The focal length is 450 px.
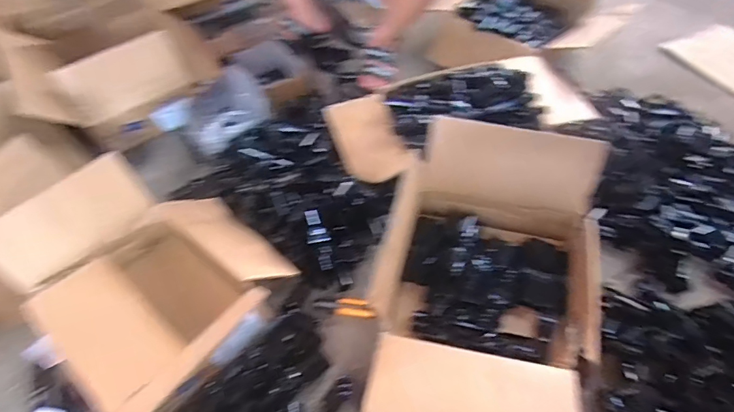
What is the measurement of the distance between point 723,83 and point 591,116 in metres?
0.506

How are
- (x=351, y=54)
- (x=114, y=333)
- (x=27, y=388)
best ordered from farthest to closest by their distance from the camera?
(x=351, y=54)
(x=27, y=388)
(x=114, y=333)

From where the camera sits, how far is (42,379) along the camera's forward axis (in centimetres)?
84.5

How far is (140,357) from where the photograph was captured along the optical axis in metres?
0.716

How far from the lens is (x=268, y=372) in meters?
0.780

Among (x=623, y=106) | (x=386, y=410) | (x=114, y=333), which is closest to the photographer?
(x=386, y=410)

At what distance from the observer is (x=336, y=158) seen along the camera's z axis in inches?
41.09

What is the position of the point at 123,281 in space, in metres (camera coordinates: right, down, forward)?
(-0.438, 0.137, 0.822)

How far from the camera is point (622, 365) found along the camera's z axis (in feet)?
2.486

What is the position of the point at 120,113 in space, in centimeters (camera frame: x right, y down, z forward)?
(-63.3, -23.7, 117.9)

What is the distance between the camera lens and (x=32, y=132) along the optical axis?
1.071 metres

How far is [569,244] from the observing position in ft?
2.715

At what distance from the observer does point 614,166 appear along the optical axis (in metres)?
0.986

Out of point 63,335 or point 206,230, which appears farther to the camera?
point 206,230

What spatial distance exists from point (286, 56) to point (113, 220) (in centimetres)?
72.7

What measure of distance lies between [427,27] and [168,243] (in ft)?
3.110

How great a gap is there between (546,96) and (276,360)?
2.929 feet

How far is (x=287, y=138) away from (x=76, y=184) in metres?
0.424

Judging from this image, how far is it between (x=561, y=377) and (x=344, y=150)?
619 millimetres

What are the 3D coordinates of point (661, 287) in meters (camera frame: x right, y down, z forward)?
(0.584, 0.163, 0.878)

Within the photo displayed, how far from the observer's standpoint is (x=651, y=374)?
725 millimetres

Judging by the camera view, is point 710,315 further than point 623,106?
No

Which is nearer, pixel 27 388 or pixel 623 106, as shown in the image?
pixel 27 388
